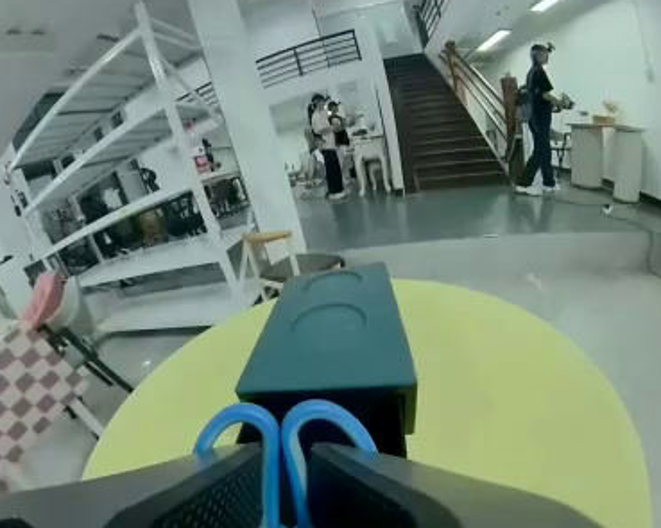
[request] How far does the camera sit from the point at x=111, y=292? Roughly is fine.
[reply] 2.5 meters
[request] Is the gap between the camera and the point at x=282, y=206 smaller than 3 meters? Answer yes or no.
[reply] yes
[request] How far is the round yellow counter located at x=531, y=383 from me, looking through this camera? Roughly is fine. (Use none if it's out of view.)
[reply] 0.2 meters
